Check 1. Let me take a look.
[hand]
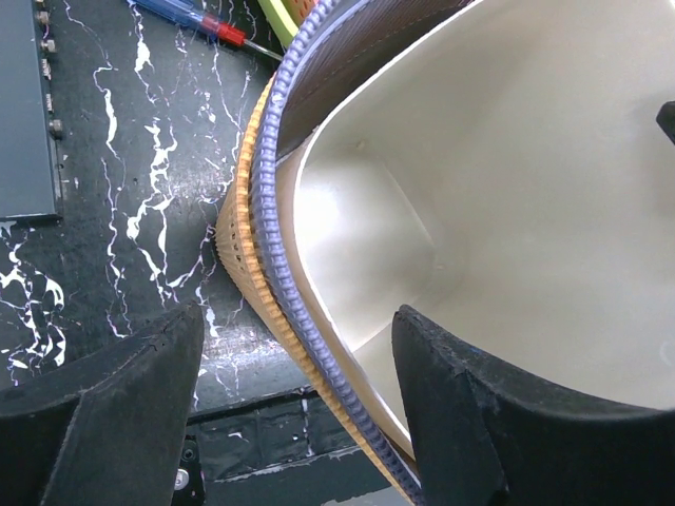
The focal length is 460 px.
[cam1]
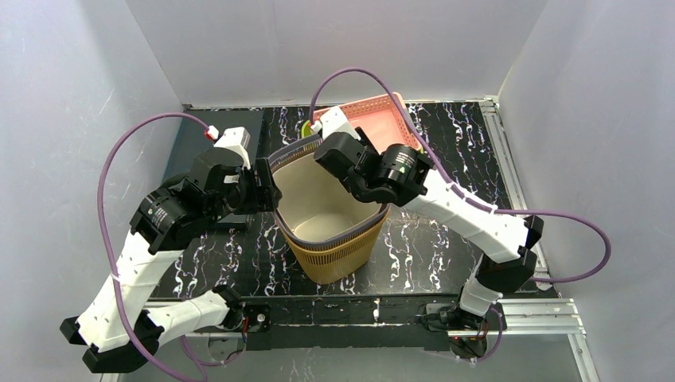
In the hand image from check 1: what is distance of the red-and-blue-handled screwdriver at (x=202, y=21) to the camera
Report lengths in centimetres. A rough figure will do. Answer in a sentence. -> I'd estimate 42 cm.
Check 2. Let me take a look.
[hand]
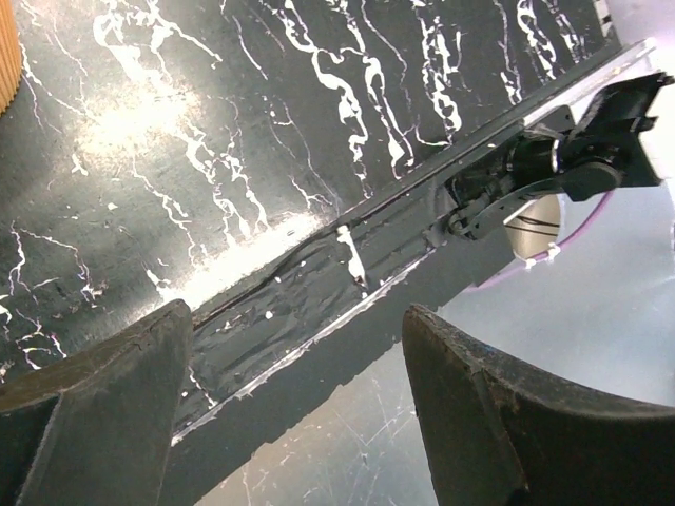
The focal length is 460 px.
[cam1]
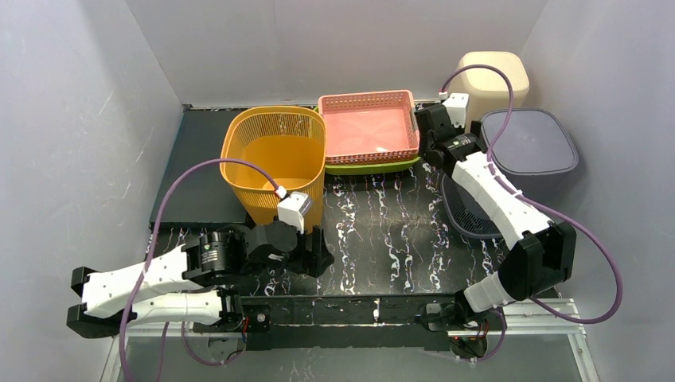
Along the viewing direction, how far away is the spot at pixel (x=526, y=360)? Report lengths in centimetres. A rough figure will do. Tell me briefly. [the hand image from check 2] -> Somewhere near 53 cm.
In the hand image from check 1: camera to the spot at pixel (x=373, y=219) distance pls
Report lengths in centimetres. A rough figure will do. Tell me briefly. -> Maybe 44 cm.
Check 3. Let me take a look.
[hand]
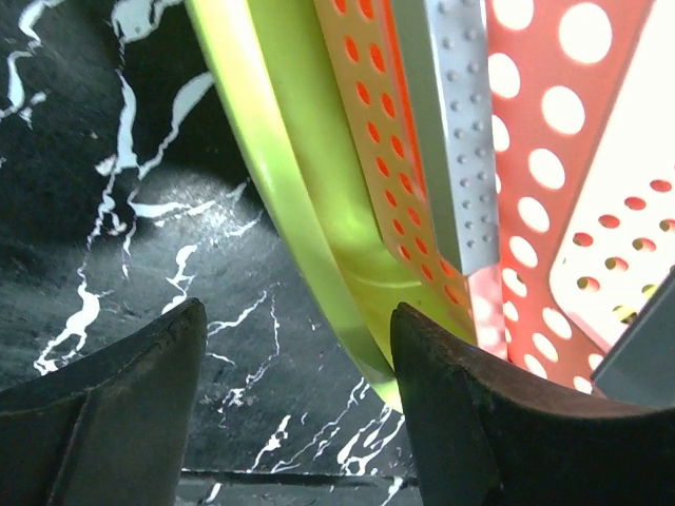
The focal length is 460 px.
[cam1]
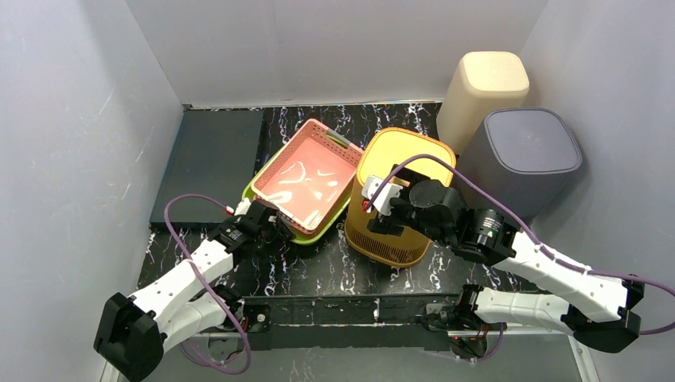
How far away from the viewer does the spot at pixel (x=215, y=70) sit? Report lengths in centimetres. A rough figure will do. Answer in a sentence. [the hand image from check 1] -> The spot at pixel (x=215, y=70) sits about 44 cm away.
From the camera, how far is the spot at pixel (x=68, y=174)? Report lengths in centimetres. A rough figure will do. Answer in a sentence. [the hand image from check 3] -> The camera is 14 cm from the spot at pixel (x=68, y=174).
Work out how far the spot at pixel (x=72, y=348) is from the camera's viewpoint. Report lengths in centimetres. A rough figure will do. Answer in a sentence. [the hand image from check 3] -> Its depth is about 17 cm.
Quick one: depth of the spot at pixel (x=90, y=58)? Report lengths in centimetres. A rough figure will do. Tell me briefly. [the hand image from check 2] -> 30 cm from the camera.
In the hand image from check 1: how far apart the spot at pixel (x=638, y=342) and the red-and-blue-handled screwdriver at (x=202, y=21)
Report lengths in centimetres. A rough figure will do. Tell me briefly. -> roughly 43 cm
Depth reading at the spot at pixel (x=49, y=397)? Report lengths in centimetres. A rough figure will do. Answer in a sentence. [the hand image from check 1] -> The camera is 7 cm from the spot at pixel (x=49, y=397).
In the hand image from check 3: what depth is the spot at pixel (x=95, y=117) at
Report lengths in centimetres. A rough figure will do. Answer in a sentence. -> The depth is 14 cm.
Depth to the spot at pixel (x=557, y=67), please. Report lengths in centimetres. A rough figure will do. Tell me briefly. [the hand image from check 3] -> Looks like 10 cm.
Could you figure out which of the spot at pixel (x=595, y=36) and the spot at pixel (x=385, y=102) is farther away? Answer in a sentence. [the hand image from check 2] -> I'd go with the spot at pixel (x=595, y=36).
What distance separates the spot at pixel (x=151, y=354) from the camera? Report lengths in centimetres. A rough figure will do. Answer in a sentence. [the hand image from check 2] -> That's 11 cm.
